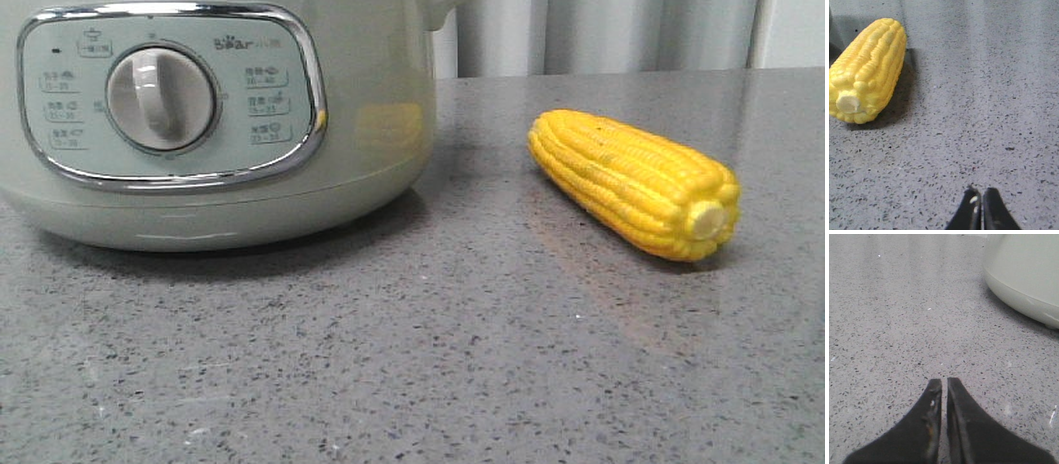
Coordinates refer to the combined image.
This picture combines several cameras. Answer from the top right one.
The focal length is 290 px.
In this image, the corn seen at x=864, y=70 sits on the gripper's left.
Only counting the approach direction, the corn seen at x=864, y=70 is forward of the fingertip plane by 11 centimeters.
